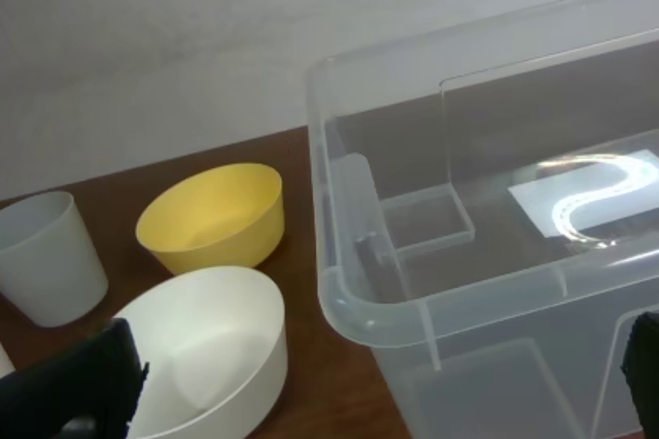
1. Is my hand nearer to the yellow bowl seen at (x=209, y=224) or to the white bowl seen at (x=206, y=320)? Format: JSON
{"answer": "white bowl"}
